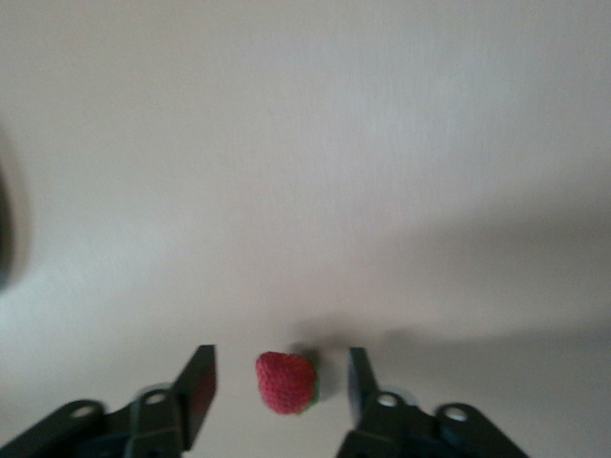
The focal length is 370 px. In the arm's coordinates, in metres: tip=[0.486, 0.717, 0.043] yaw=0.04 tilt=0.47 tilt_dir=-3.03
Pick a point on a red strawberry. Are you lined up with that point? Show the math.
Red strawberry: pixel (287, 376)
Where the gripper would land: (323, 327)
Offset right in the picture ≈ 0.000 m
Offset up in the picture ≈ -0.007 m
Picture right, in the arm's axes = (cos(yaw), sin(yaw)) = (cos(0.04), sin(0.04)) = (0.999, 0.040)
Picture up, in the arm's axes = (-sin(yaw), cos(yaw)) = (-0.040, 0.999)
Move = offset right · picture right + offset up · picture up = 0.000 · (0.999, 0.040) + (-0.007) · (-0.040, 0.999) = (0.000, -0.007) m
Goal = tip + move = (0.486, 0.717) + (0.000, -0.007) = (0.486, 0.710) m
Distance to move = √(0.000² + (-0.007)²) = 0.007 m
Lined up (within 0.02 m)? 0.007 < 0.02, so yes
